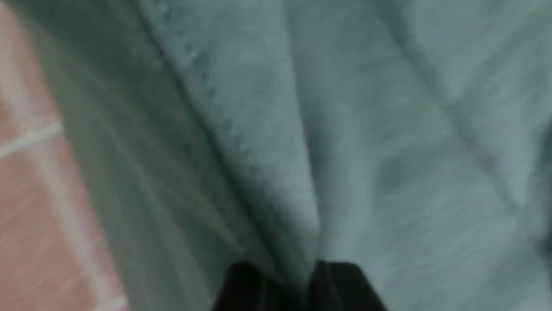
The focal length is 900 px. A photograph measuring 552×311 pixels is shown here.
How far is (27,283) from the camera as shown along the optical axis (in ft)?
0.75

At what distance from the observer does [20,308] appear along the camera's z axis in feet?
0.76

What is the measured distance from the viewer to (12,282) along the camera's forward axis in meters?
0.23

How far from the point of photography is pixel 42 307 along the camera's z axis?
0.760 ft
